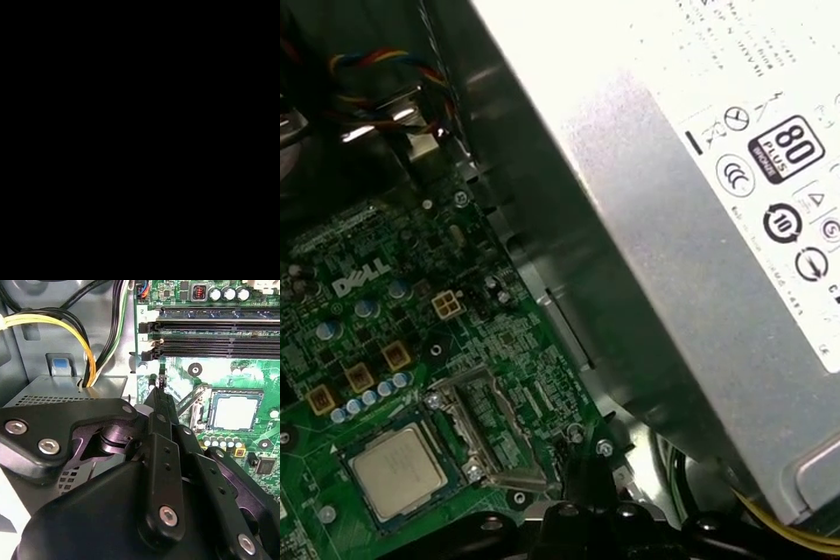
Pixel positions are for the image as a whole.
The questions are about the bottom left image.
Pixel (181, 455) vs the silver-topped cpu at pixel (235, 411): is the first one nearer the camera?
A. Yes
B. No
A
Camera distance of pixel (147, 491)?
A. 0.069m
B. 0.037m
A
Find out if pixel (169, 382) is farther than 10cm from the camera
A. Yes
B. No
A
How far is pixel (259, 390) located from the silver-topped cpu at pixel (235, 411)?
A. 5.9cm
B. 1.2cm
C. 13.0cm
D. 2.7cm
D
